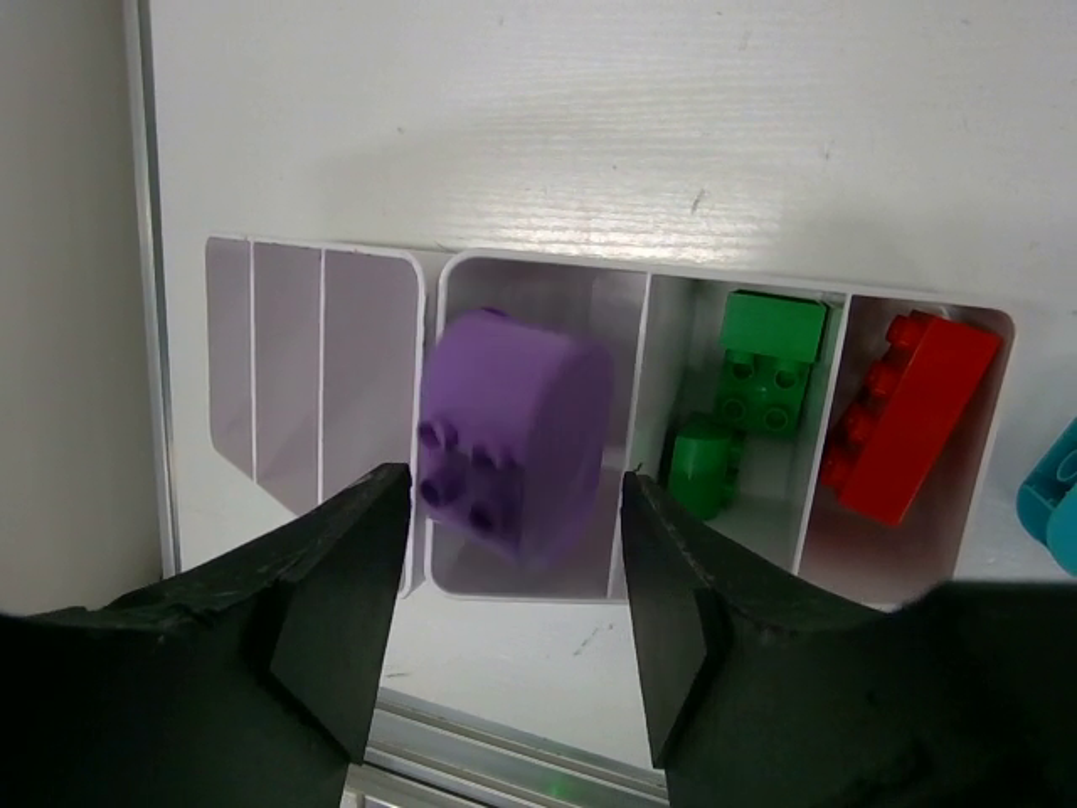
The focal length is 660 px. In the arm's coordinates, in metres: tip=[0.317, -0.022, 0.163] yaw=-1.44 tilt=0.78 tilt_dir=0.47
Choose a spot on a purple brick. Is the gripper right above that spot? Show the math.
Purple brick: pixel (514, 435)
Going straight down, the gripper lands at: (511, 483)
Error right in the picture ≈ 0.005 m
Error up in the picture ≈ 0.013 m
Picture right, in the arm's axes = (cos(yaw), sin(yaw)) = (cos(-1.44), sin(-1.44)) = (0.130, -0.991)
Picture up, in the arm's axes = (-sin(yaw), cos(yaw)) = (0.991, 0.130)
Move = error right × picture right + error up × picture up = 0.005 × (0.130, -0.991) + 0.013 × (0.991, 0.130) = (0.014, -0.003) m
Target = tip + move = (0.317, -0.022) + (0.014, -0.003) = (0.331, -0.025) m
Length of the move = √(0.014² + (-0.003)²) = 0.014 m
Lined up (within 0.02 m)? 0.014 < 0.02, so yes
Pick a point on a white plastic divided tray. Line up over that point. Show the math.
White plastic divided tray: pixel (539, 268)
Going straight down, the gripper lands at: (511, 483)
Error right in the picture ≈ -0.005 m (measured parallel to the ground, though from here the point appears right of the landing spot)
Error up in the picture ≈ 0.049 m
Picture right, in the arm's axes = (cos(yaw), sin(yaw)) = (cos(-1.44), sin(-1.44)) = (0.130, -0.991)
Picture up, in the arm's axes = (-sin(yaw), cos(yaw)) = (0.991, 0.130)
Move = error right × picture right + error up × picture up = -0.005 × (0.130, -0.991) + 0.049 × (0.991, 0.130) = (0.048, 0.011) m
Target = tip + move = (0.317, -0.022) + (0.048, 0.011) = (0.365, -0.011) m
Length of the move = √(0.048² + 0.011²) = 0.049 m
Lined up to begin with (within 0.02 m)? 0.049 ≥ 0.02, so no
